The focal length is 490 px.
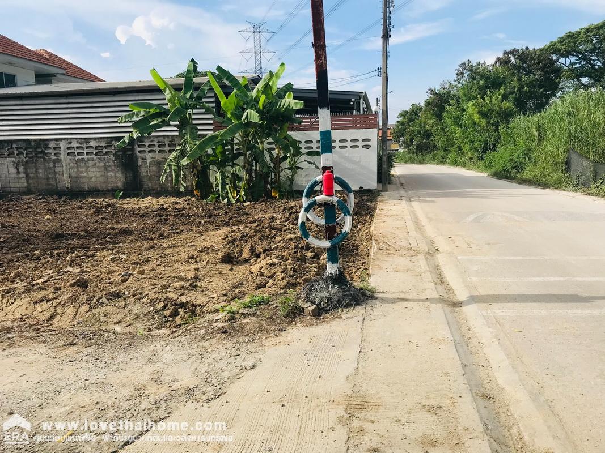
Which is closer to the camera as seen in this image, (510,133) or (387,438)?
(387,438)

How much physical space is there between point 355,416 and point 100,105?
588 inches

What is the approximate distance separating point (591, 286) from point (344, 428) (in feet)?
13.5

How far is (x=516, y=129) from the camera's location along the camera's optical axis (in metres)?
23.1

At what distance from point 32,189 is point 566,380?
53.3 feet

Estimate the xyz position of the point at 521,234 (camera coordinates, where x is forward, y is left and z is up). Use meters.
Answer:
(8.47, -3.83, -0.13)

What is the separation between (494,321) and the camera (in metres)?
4.57

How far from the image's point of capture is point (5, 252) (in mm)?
7508

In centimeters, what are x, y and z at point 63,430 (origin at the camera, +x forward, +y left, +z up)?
(291, 144, -123)

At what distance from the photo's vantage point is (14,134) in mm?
16047

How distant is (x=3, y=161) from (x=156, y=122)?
6065 mm

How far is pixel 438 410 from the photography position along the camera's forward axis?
303cm

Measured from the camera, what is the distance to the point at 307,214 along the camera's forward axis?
5340 millimetres

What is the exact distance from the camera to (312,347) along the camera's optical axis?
13.1 feet

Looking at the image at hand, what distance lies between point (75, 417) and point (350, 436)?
5.65 feet

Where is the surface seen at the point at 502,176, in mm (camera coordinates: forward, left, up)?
(23016, -9459, 2351)

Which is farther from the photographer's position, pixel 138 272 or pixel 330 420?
pixel 138 272

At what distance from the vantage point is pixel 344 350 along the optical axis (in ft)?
12.9

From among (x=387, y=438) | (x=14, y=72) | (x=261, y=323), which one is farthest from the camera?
(x=14, y=72)

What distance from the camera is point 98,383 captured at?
3523mm

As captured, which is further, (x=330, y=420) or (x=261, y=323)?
(x=261, y=323)

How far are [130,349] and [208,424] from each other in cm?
154

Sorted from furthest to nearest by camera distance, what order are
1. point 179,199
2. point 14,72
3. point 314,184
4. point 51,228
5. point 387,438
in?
point 14,72 > point 179,199 > point 51,228 > point 314,184 > point 387,438
